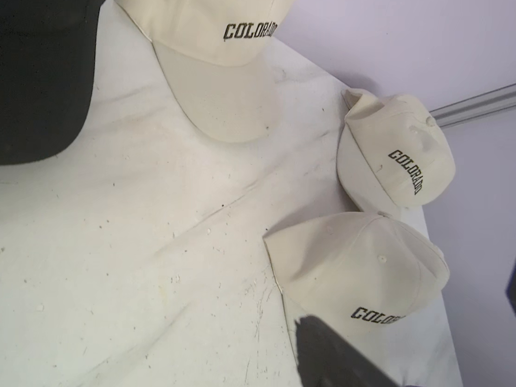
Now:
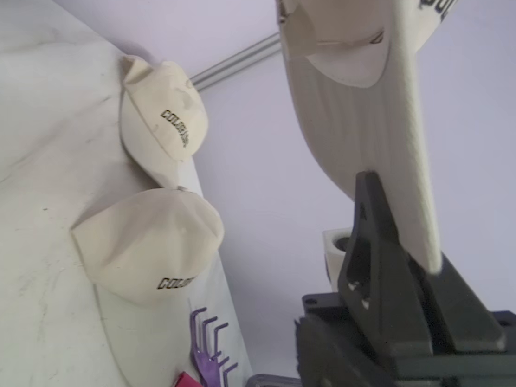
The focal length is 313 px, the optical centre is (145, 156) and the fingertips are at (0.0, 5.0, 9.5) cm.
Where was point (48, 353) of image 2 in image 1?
[260, 350]
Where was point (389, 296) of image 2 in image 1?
out of view
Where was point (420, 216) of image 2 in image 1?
out of view
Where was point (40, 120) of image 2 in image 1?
[267, 152]
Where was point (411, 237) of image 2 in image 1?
out of view
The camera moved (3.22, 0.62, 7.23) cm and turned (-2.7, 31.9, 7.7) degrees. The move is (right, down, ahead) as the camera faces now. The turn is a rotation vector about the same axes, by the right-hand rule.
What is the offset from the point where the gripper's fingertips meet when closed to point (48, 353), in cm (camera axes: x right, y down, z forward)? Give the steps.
In image 1: (260, 350)
Lens distortion: small
Without the rotation = (260, 350) rotated by (2.7, -31.9, -7.7) degrees = (102, 315)
Parallax in x = 102 - 48 = 54 px
Pixels from centre = 102 - 145 = -43 px
Depth = (focal length * move right - pixels from centre * move ahead) / parallax = (313 * 3.22 - (-43) * 7.23) / 54 = (1007.86 - (-310.89)) / 54 = 1318.75 / 54 = 24.4 cm
Right of the camera: about -7.6 cm
Down from the camera: about 14.4 cm
From the fingertips = (right, down, depth) - fingertips = (-7.6, 14.4, 24.4) - (0.0, 5.0, 9.5) = (-7.6, 9.4, 14.9) cm
If I closed now, would that point be between the fingertips? no
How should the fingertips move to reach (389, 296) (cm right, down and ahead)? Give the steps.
In image 1: out of view, so can't triangulate
Estimated depth: about 14.8 cm
Right of the camera: about 11.6 cm
Down from the camera: about 6.2 cm
From the fingertips = (right, down, depth) - fingertips = (11.6, 6.2, 14.8) - (0.0, 5.0, 9.5) = (11.6, 1.2, 5.3) cm
If I closed now, would that point be between the fingertips? no
